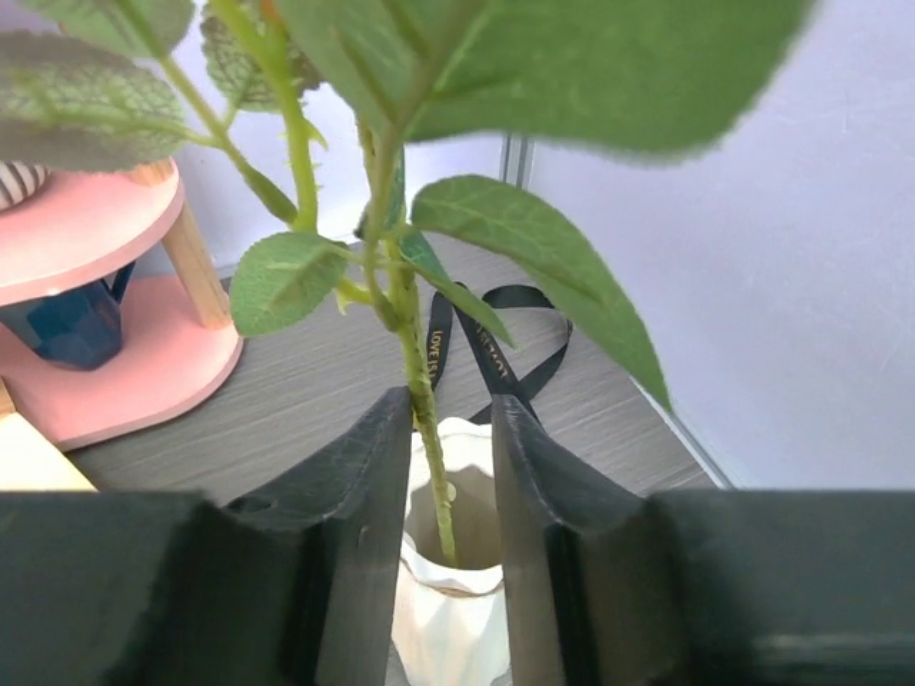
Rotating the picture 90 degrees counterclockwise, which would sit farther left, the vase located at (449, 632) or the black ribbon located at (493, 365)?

the black ribbon

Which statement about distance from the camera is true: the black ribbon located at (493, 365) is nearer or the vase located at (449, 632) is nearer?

the vase is nearer

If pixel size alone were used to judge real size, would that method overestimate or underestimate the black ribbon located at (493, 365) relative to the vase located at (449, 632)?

underestimate

